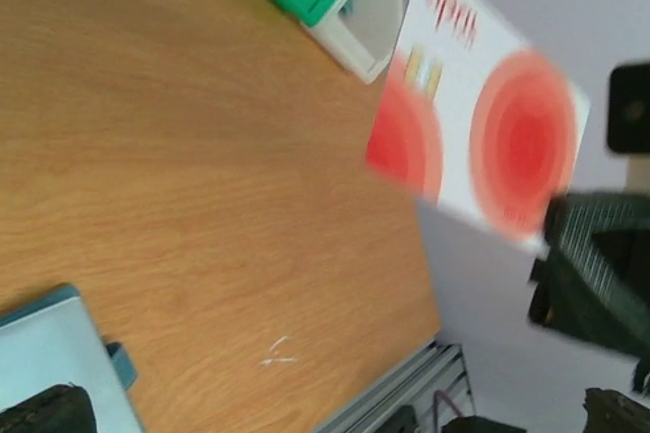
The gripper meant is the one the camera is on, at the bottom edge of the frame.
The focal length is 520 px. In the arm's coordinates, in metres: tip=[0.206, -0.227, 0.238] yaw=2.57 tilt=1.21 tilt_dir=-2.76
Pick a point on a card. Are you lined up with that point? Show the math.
Card: at (481, 123)
Where the gripper would land if lowered straight down: left of the picture
Gap right in the picture: about 0.035 m
Gap up in the picture: about 0.077 m
Picture right, in the arm's axes = (cos(yaw), sin(yaw)) = (cos(2.57), sin(2.57)) = (-0.841, 0.541)
Picture up, in the arm's axes = (-sin(yaw), cos(yaw)) = (-0.541, -0.841)
Move = gap right * picture right + gap up * picture up = 0.035 * (-0.841, 0.541) + 0.077 * (-0.541, -0.841) = (-0.071, -0.046) m
New position = tip + move = (0.206, -0.227) + (-0.071, -0.046) = (0.135, -0.273) m
Length of the move = sqrt((-0.071)^2 + (-0.046)^2) = 0.085 m
Lined up (within 0.02 m)? 0.085 >= 0.02, so no
